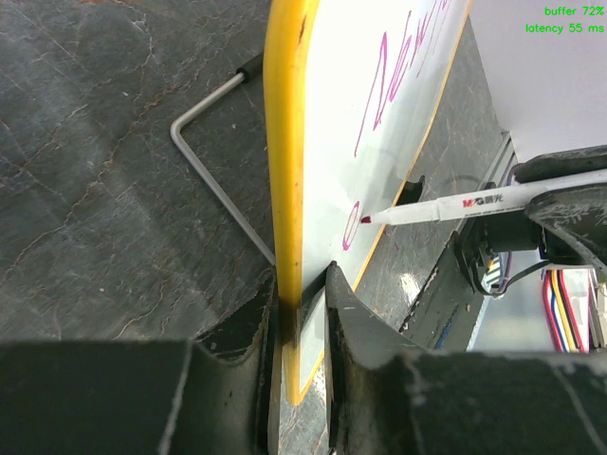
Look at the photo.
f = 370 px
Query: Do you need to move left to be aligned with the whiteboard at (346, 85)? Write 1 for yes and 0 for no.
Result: 0
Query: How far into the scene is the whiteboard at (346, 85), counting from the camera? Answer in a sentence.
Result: The whiteboard at (346, 85) has a depth from the camera of 0.083 m.
